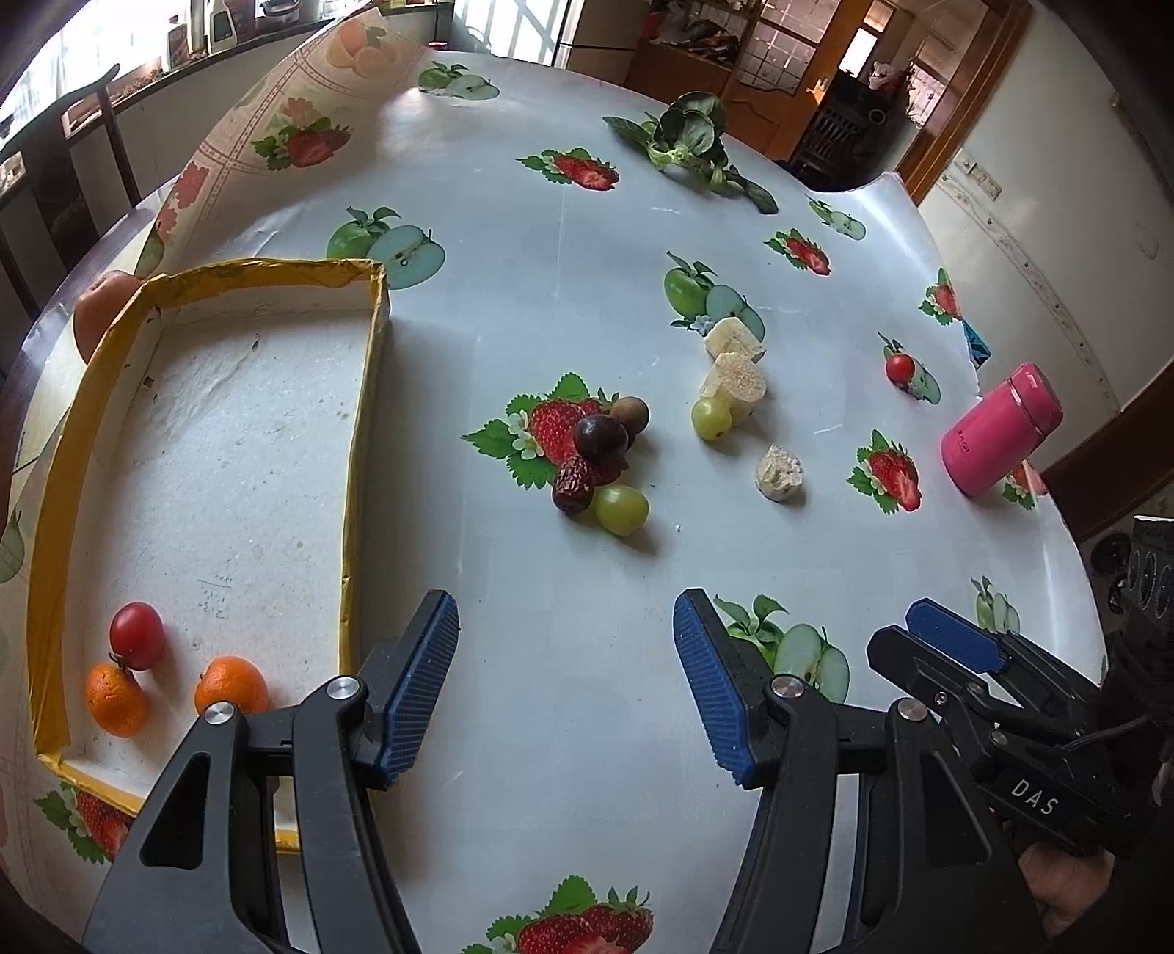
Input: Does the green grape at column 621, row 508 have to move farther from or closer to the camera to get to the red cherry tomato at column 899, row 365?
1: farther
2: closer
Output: 1
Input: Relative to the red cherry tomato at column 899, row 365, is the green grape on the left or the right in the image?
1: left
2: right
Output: 1
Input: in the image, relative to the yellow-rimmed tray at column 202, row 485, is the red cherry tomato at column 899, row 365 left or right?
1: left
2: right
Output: 2
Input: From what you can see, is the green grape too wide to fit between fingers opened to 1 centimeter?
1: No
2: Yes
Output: 2
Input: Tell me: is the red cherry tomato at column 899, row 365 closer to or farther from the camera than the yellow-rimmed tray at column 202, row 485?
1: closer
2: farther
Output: 2
